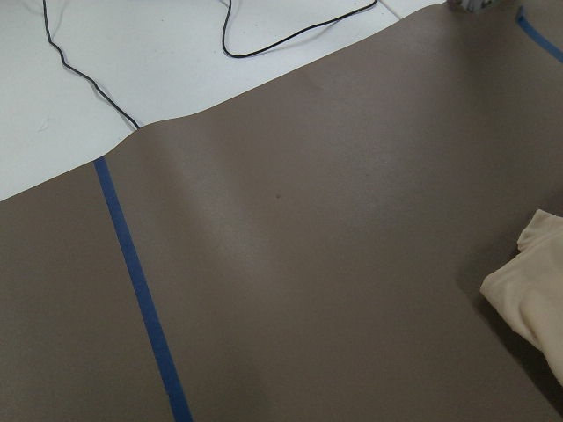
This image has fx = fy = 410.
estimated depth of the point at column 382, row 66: 373 mm
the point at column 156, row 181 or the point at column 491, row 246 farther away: the point at column 156, row 181
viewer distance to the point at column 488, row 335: 254 mm
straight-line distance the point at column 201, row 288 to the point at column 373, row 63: 253 mm
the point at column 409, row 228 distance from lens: 294 mm
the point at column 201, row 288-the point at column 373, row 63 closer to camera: the point at column 201, row 288
